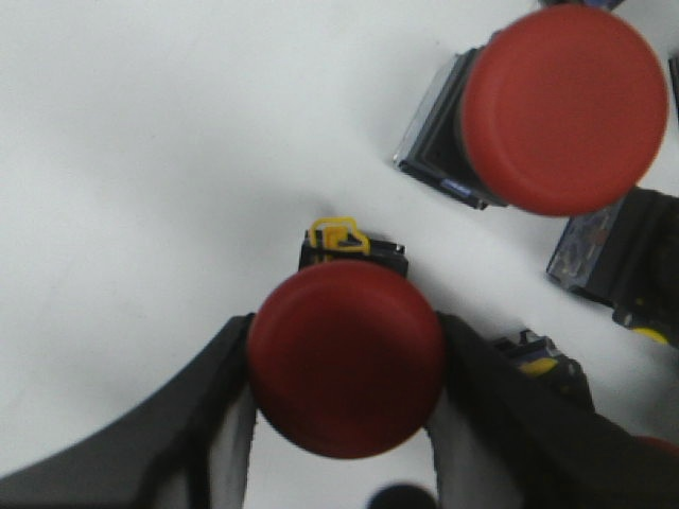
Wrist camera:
In the real world, how wide is the red button at (347,360) in centimetres? Tell me briefly. It's about 3.9 centimetres across.
Give the depth of the red button at (347,360) relative to the camera. (in centimetres) Tell me briefly. About 10.2 centimetres.
